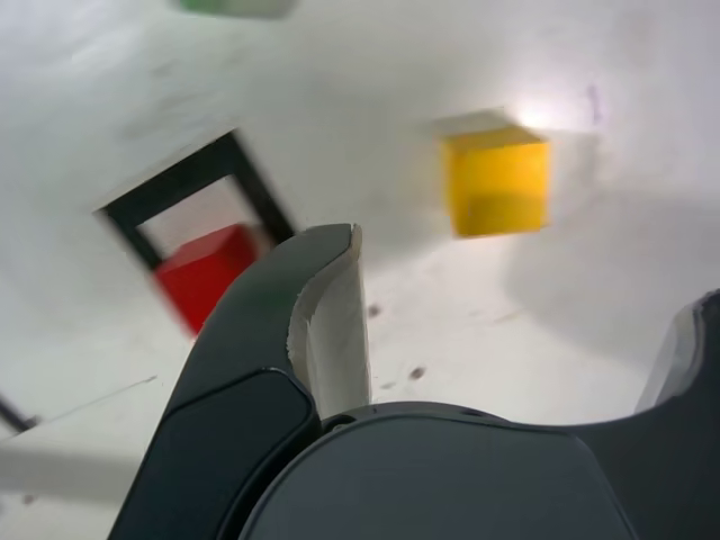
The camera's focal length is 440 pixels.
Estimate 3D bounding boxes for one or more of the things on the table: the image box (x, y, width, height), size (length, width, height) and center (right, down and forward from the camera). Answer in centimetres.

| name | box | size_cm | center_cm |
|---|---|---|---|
| yellow cube | [442, 126, 107, 110] | [4.2, 4.0, 3.9] | [6.1, -4.3, 20.7] |

